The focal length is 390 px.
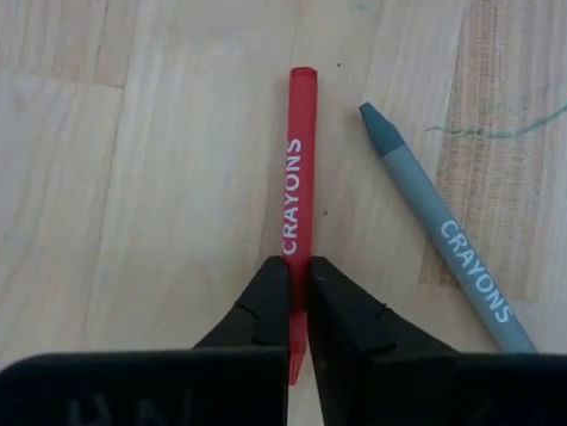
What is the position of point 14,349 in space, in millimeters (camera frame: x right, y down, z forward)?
(-79, 40, 108)

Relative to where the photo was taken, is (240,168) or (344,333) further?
(240,168)

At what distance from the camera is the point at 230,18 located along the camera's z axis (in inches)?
4.33

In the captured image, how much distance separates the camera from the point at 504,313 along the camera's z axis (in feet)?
0.34

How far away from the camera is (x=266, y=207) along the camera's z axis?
110 millimetres

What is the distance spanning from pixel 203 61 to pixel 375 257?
74mm

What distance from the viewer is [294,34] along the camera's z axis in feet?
0.36

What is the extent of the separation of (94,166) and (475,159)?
0.11 m

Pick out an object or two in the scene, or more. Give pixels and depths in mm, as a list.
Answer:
- red crayon [294, 177]: 104 mm

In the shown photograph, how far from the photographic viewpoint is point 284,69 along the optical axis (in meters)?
0.11

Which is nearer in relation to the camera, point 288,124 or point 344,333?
point 344,333

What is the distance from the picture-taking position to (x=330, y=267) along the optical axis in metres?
0.10

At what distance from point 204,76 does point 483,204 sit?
0.285ft

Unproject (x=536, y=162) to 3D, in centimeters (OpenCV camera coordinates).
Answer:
(7.1, -1.4, 11.2)

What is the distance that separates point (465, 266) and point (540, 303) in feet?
0.09

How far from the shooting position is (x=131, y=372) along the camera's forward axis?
0.03m

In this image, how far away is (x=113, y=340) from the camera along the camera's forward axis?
0.356 feet
